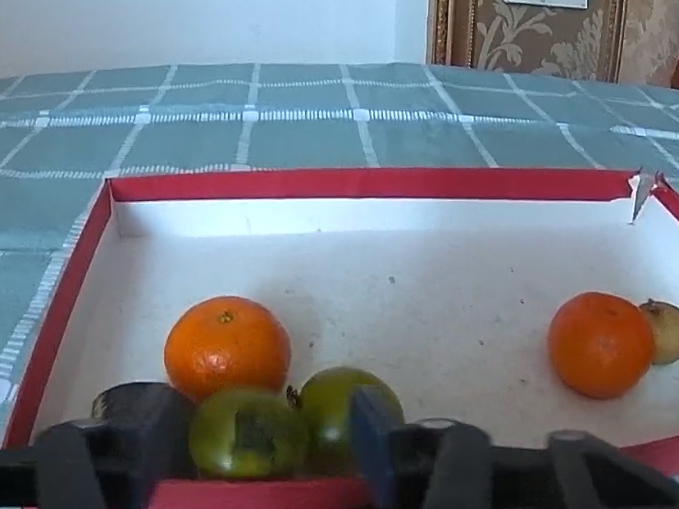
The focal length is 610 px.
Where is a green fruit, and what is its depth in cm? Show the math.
Pixel: (248, 433)
Edge pixels: (189, 433), (307, 433)
Apparent size = 307 - 189 = 118 px
Real size ≈ 3.4 cm
Distance from the camera = focal length · real size / apparent size = 610 · 3.4 / 118 = 17.6 cm
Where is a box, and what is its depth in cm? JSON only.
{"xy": [421, 278], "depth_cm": 28.5}
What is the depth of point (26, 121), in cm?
49.6
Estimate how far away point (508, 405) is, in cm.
21.5
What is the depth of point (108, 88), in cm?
58.2
